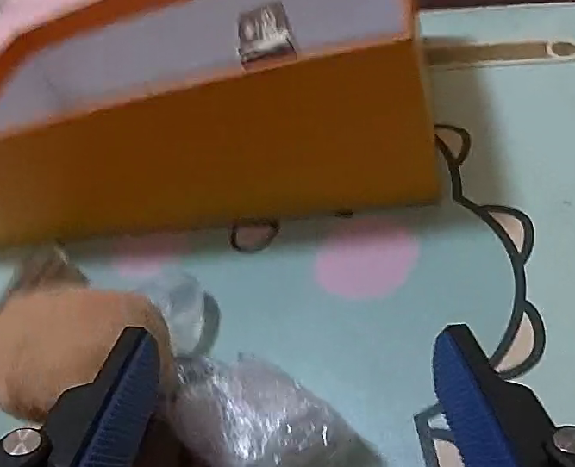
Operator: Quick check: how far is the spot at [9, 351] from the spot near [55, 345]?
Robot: about 15 millimetres
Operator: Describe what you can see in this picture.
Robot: An orange-brown box with a pale interior sits on a light blue patterned surface, with a tan object and some crumpled clear plastic in front of it and two dark gripper fingers at the lower edges.
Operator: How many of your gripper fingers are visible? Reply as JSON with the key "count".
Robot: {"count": 2}
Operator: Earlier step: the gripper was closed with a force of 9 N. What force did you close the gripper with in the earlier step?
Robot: 9 N
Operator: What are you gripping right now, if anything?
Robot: You don't appear to be gripping anything, as your fingers are spread apart.
